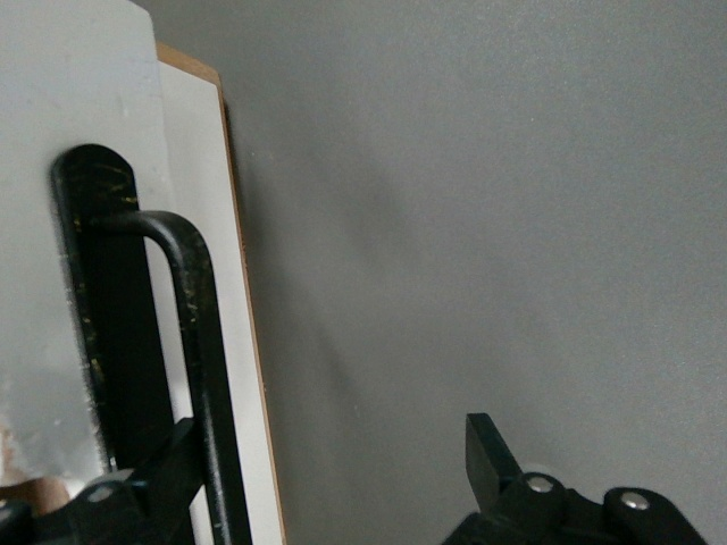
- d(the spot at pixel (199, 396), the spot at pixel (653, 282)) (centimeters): 24
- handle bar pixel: (205, 342)
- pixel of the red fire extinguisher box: Can't see any red fire extinguisher box.
